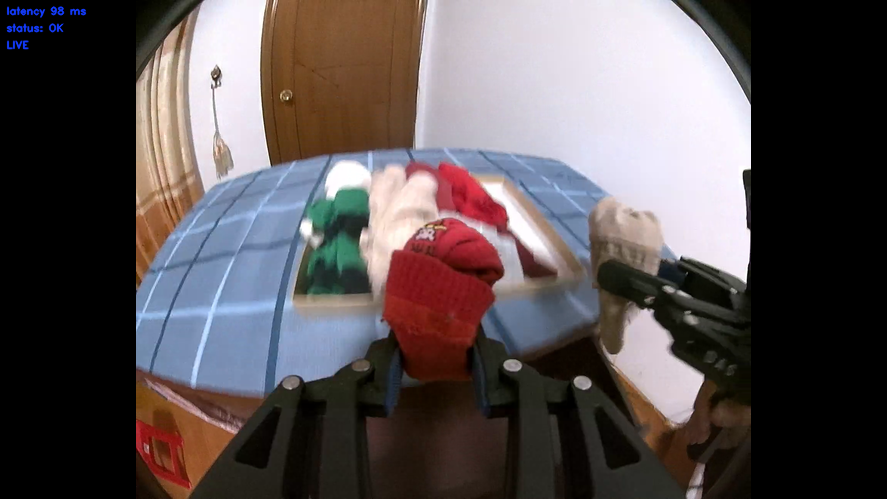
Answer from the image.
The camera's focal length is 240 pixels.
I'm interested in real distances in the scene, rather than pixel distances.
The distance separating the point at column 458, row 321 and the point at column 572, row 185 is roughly 23.5 inches.
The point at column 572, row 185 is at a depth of 20.5 inches.
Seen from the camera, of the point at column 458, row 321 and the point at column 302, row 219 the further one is the point at column 302, row 219.
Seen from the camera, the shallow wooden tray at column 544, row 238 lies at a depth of 12.4 inches.
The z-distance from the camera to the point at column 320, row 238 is 8.8 inches.
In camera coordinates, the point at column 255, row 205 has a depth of 13.2 inches.
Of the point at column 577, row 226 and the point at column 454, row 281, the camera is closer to the point at column 454, row 281.
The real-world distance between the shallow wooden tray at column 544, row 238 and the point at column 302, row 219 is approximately 14.0 inches.
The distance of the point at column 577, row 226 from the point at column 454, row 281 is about 14.6 inches.
